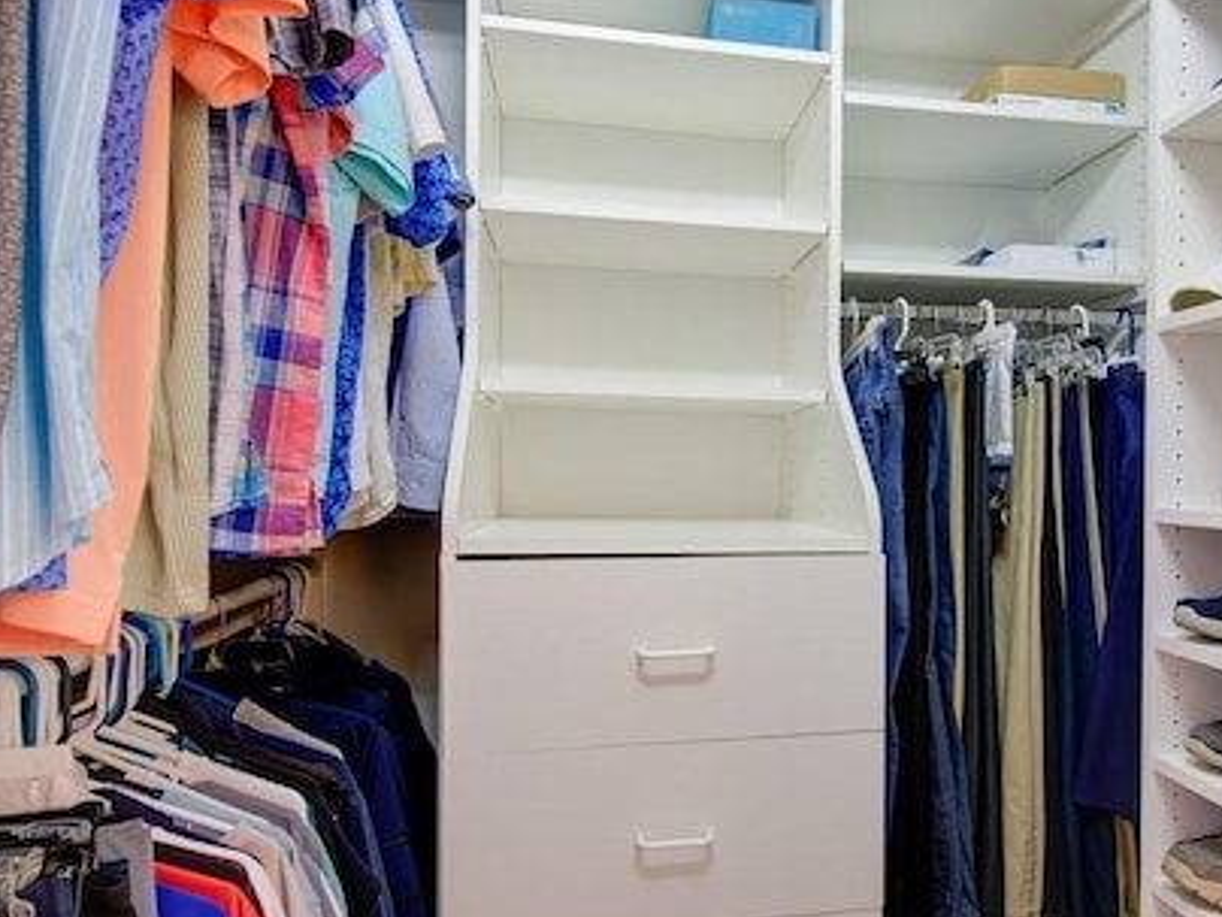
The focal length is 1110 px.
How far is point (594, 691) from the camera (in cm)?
146.8
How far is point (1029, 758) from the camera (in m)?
1.696
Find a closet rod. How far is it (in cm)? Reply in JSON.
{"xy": [981, 316], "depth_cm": 194.9}
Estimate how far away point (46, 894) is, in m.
0.779
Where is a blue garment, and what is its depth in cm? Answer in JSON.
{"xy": [1087, 827], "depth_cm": 166.5}
